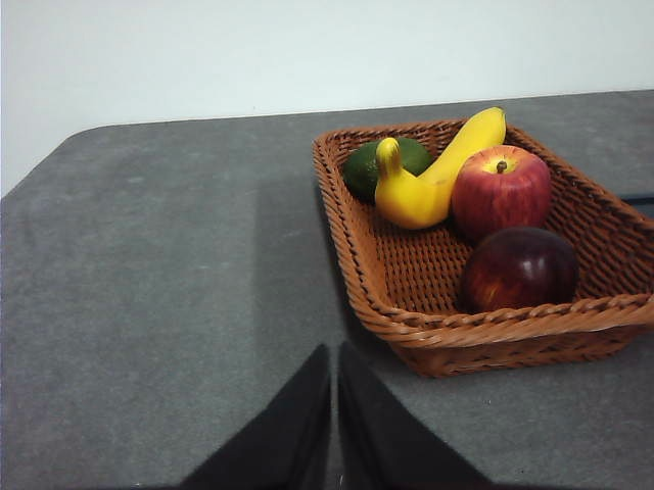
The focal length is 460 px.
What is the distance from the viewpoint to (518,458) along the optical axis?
8.88 inches

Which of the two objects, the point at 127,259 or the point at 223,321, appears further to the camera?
the point at 127,259

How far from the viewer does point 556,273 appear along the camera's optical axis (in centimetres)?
25.3

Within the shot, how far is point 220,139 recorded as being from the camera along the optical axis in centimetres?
61.5

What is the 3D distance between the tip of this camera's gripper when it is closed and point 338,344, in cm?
17.2

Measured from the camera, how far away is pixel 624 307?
22.2cm

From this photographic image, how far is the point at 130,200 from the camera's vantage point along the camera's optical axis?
1.532ft

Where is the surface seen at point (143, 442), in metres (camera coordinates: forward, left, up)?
(0.237, 0.097, -0.100)

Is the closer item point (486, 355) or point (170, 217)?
point (486, 355)

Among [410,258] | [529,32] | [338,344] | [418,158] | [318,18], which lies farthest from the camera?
[529,32]

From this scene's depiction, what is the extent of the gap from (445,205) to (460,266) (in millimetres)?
52

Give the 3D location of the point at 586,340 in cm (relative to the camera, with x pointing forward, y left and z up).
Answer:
(25.6, -13.8, -5.2)

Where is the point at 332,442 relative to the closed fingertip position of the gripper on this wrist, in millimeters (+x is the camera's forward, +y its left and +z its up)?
(113, 2, -70)

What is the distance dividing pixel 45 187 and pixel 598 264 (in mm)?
523

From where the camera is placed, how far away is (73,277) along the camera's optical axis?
1.178ft

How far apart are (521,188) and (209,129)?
0.469 m

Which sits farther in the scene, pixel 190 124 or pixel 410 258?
pixel 190 124

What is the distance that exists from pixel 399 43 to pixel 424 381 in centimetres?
54.7

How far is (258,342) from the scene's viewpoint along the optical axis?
0.295m

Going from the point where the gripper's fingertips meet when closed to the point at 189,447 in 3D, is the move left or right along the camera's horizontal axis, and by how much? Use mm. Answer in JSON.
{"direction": "left", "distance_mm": 74}

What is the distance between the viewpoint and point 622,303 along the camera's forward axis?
22.4 cm

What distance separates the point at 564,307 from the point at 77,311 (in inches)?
12.06

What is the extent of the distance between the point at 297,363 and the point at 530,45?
64.2 centimetres

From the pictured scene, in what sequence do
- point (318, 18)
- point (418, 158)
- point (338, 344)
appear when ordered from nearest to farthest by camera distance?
point (338, 344), point (418, 158), point (318, 18)

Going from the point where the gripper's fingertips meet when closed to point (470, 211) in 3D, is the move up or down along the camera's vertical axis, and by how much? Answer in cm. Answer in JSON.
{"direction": "up", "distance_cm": 5.4}

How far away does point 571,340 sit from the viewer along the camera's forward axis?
0.833ft

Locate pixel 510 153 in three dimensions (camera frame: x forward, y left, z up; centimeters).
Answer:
(34.5, -13.0, 6.8)
